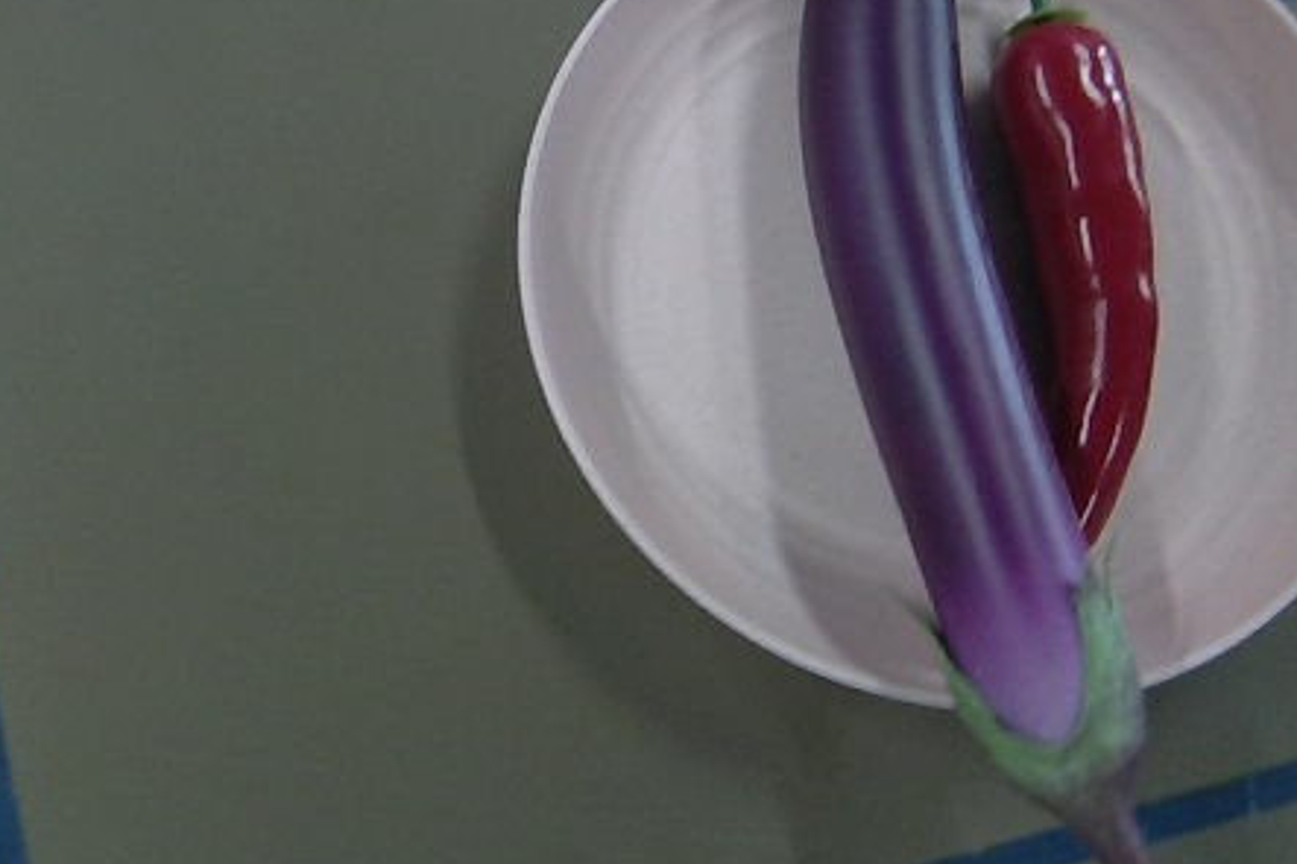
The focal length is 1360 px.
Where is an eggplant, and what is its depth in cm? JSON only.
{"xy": [1032, 631], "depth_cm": 31.4}
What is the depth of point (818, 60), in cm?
36.2
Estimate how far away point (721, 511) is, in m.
0.352
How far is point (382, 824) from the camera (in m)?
0.340
